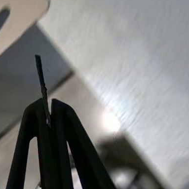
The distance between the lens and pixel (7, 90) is 84.1cm.
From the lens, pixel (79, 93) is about 129.6cm away.
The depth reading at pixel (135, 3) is 40.6cm.
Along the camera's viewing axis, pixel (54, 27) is 42.3cm out.
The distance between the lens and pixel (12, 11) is 43.3cm.
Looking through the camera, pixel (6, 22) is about 43.5cm away.
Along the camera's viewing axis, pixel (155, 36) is 40.1cm out.
